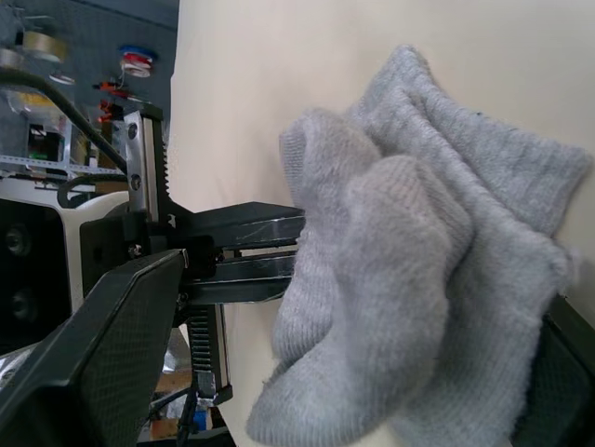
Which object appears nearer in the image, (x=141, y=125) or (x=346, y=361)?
(x=346, y=361)

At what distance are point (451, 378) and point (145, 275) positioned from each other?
0.07 meters

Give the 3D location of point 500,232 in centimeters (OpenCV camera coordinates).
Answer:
(3.7, 0.2, 6.7)

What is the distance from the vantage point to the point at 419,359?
0.203 ft

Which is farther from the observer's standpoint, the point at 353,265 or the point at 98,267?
the point at 98,267

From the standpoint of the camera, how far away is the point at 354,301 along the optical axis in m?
0.06

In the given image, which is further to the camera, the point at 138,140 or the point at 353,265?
the point at 138,140

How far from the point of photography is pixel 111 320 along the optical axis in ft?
0.20

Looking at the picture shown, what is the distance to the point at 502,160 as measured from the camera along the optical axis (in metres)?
0.08

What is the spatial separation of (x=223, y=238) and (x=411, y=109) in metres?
0.08

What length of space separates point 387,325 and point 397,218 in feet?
0.06

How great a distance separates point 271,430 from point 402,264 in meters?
0.05

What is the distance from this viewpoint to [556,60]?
0.247 feet

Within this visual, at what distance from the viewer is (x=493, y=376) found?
0.07 metres

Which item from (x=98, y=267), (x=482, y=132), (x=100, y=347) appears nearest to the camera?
(x=100, y=347)

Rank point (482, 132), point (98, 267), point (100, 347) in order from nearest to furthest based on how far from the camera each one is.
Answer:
point (100, 347), point (482, 132), point (98, 267)

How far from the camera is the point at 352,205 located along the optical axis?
0.223 feet

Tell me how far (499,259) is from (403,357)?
1.00 inches

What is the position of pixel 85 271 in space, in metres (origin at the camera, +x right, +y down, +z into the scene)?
(-0.077, 0.018, 0.132)

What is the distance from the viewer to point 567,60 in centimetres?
7.4

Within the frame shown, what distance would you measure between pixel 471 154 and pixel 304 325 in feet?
0.17

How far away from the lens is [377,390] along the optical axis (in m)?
0.06

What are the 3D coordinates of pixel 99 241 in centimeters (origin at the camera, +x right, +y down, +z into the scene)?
(-7.1, 0.7, 13.2)
